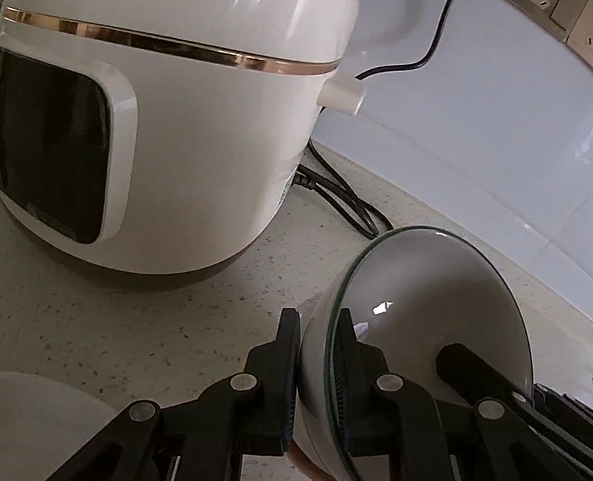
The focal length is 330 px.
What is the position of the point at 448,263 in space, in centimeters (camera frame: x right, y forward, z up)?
(6.1, 12.2, -1.0)

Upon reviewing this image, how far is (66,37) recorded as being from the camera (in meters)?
0.068

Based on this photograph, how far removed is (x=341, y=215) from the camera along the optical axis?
1.130 feet

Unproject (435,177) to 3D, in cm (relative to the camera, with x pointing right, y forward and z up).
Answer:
(15.7, 34.5, 7.0)

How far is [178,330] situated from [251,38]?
0.154 meters

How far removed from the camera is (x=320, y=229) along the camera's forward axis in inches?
12.21

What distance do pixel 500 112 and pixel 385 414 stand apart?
342mm

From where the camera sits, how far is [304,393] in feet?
0.274

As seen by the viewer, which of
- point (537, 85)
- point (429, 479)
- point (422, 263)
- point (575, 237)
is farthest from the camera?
point (575, 237)

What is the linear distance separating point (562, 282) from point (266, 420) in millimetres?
478

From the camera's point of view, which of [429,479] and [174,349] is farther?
[174,349]

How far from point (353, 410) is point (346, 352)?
20 millimetres

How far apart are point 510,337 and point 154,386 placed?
174mm

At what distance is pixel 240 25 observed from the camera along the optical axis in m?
0.087

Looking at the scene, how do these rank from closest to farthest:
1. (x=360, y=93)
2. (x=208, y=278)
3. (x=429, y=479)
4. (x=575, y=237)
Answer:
(x=429, y=479) < (x=360, y=93) < (x=208, y=278) < (x=575, y=237)

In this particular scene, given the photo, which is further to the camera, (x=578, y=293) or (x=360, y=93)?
(x=578, y=293)

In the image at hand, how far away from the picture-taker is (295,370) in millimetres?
86

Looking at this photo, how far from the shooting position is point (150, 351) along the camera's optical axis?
15.9cm

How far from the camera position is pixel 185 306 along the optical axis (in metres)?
0.190

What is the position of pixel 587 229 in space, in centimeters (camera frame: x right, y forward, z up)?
(37.9, 30.7, 0.8)

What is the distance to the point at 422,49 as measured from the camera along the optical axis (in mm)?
279

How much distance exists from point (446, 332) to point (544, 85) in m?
0.309

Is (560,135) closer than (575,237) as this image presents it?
Yes
